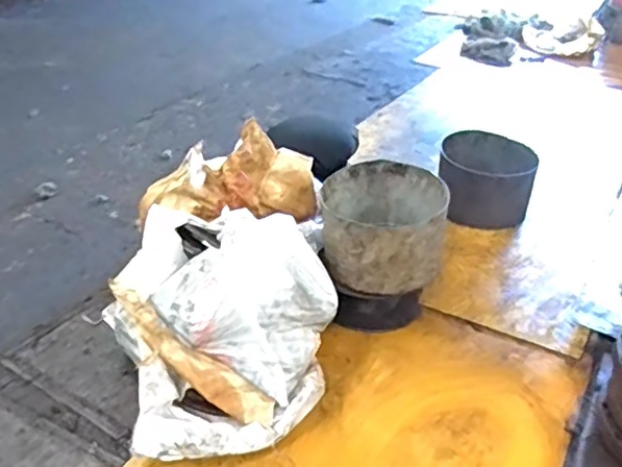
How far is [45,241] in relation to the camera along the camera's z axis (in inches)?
64.70

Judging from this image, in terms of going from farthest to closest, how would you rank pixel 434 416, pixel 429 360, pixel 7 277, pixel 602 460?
pixel 7 277 > pixel 429 360 > pixel 434 416 > pixel 602 460

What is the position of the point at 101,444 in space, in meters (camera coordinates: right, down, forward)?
(-0.379, 0.382, 1.128)

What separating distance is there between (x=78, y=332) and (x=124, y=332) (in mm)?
194

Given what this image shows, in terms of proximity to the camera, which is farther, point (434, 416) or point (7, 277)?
point (7, 277)

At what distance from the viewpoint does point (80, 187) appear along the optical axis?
1.873 metres

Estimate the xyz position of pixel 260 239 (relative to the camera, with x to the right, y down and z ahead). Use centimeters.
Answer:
(-10.4, 1.2, 129.4)

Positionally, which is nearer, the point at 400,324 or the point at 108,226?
the point at 400,324

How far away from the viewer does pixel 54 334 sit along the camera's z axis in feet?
4.466

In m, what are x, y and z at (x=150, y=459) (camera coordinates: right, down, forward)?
(-0.281, 0.396, 1.092)

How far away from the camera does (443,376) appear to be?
1304mm

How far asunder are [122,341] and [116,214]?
2.025 feet

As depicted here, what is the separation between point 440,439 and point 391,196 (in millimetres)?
585

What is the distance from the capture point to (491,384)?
1284 millimetres

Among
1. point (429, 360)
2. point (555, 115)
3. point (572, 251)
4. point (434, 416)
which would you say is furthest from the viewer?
point (555, 115)

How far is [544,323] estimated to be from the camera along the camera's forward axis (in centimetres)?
143.3

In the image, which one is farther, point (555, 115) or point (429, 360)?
point (555, 115)

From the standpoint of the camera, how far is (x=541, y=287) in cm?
156.0

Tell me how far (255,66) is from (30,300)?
1702 millimetres

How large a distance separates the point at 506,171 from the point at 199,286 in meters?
0.947

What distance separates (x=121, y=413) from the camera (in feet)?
3.897

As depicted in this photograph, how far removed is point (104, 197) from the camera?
1812 millimetres

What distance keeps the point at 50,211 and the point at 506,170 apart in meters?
1.287
